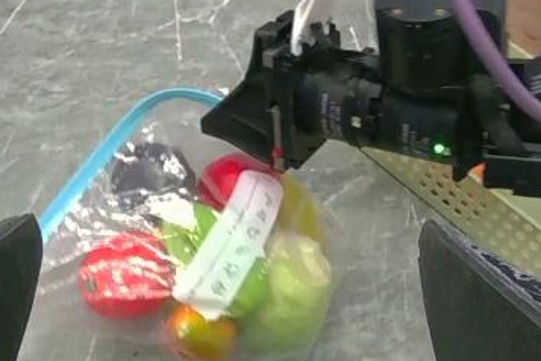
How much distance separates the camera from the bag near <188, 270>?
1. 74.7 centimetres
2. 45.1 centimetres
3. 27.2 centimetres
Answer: 2. 45.1 centimetres
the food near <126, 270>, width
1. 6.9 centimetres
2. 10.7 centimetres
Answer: 1. 6.9 centimetres
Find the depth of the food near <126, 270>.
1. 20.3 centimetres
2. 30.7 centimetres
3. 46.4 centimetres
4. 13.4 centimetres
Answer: 3. 46.4 centimetres
